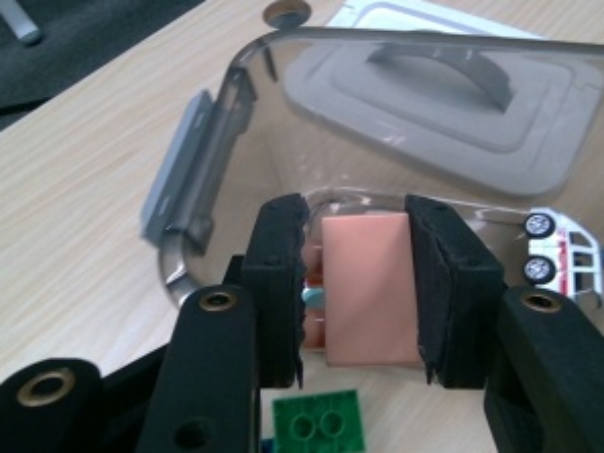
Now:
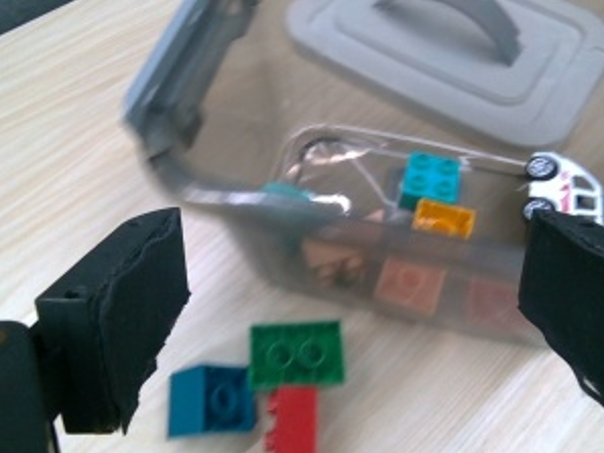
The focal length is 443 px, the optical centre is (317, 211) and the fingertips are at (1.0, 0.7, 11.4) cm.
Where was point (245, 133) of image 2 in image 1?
[253, 200]
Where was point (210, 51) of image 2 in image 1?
[218, 156]
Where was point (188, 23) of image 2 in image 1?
[194, 125]
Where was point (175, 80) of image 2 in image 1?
[188, 194]
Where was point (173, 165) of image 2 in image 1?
[189, 280]
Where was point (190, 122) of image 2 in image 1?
[203, 231]
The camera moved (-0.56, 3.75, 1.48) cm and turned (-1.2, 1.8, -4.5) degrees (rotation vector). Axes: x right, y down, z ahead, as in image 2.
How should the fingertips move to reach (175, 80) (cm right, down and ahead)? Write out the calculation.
In image 1: (188, 194)
Lens distortion: small
With the camera's turn undone = (188, 194) rotated by (1.2, -1.8, 4.5) degrees = (175, 174)
Parallax in y = 174 − 80 = 94 px
Pixels from centre = 174 − 211 = -37 px
Depth = (focal length × move down − pixels from centre × move ahead) ÷ parallax = (443 × 3.75 − (-37) × 1.48) ÷ 94 = (1661.25 − (-54.76)) ÷ 94 = 1716.01 ÷ 94 = 18.3 cm
Right of the camera = (x − centre x) × depth ÷ focal length = (175 − 317) × 18.3 ÷ 443 = -5.9 cm
Down from the camera = (y − centre y) × depth ÷ focal length = (80 − 211) × 18.3 ÷ 443 = -5.4 cm
From the fingertips = (right, down, depth) − fingertips = (-5.9, -5.4, 18.3) − (1.0, 0.7, 11.4) = (-6.9, -6.1, 6.9) cm
Is that point where the fingertips would close? no
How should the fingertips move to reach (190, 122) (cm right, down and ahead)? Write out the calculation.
In image 1: (203, 231)
Lens distortion: small
With the camera's turn undone = (203, 231) rotated by (1.2, -1.8, 4.5) degrees = (187, 212)
Parallax in y = 212 − 122 = 90 px
Pixels from centre = 212 − 211 = 1 px
Depth = (focal length × move down − pixels from centre × move ahead) ÷ parallax = (443 × 3.75 − 1 × 1.48) ÷ 90 = (1661.25 − 1.48) ÷ 90 = 1659.77 ÷ 90 = 18.4 cm
Right of the camera = (x − centre x) × depth ÷ focal length = (190 − 317) × 18.4 ÷ 443 = -5.3 cm
Down from the camera = (y − centre y) × depth ÷ focal length = (122 − 211) × 18.4 ÷ 443 = -3.7 cm
From the fingertips = (right, down, depth) − fingertips = (-5.3, -3.7, 18.4) − (1.0, 0.7, 11.4) = (-6.3, -4.4, 7.0) cm
Is that point where the fingertips would close? no
